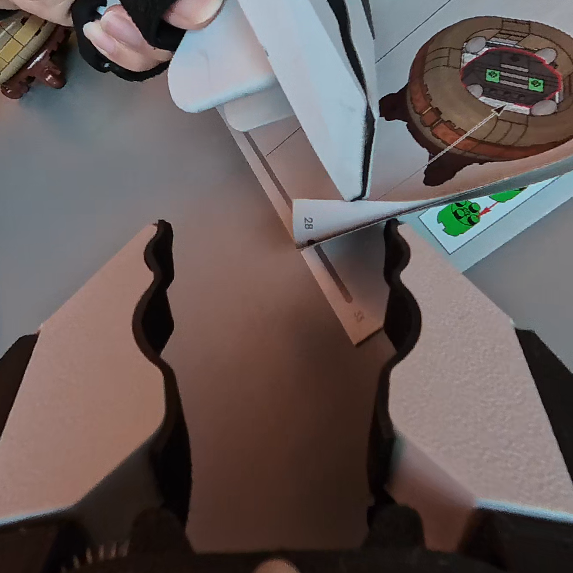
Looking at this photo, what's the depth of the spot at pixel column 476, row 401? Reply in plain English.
The spot at pixel column 476, row 401 sits about 3 inches away.

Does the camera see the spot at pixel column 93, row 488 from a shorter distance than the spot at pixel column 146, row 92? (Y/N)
Y

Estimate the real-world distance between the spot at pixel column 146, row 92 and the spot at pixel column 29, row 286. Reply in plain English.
Looks like 5 inches.

